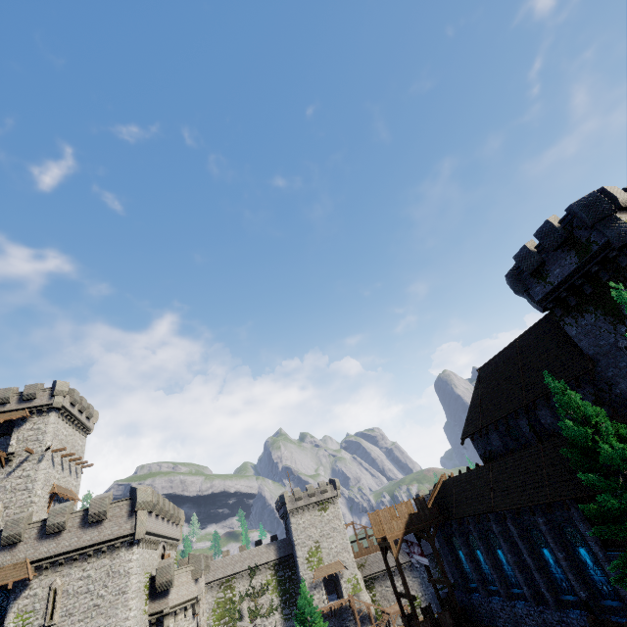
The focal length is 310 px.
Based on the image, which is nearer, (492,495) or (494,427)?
(492,495)

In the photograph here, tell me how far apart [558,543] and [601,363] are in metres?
12.0

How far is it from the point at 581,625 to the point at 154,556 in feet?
114

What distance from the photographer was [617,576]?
13.2 meters

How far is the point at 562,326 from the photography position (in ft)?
71.4

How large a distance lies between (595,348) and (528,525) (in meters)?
13.5

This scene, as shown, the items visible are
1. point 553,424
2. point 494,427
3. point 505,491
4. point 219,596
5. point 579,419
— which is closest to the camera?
point 579,419

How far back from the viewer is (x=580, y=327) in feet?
67.8

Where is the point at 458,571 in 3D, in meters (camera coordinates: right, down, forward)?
(14.07, 24.96, 30.31)

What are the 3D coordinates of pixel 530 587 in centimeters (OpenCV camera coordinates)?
(1589, 2005, 2295)

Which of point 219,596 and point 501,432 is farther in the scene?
point 219,596

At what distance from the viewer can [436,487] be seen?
1340 inches

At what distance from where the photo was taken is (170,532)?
37875mm

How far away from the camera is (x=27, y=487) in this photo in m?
32.2

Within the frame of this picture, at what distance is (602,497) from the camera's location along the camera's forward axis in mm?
13289

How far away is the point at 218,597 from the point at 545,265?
65.9 m

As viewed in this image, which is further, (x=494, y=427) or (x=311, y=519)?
(x=311, y=519)

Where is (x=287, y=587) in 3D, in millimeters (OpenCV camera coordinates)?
(-4425, 46674, 53438)

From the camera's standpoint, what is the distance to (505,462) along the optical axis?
1005 inches

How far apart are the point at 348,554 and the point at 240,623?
3567 centimetres

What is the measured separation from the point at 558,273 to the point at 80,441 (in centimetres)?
5603

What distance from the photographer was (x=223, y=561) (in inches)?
2112

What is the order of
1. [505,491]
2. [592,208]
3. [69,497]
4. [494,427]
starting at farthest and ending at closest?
[69,497] → [494,427] → [505,491] → [592,208]
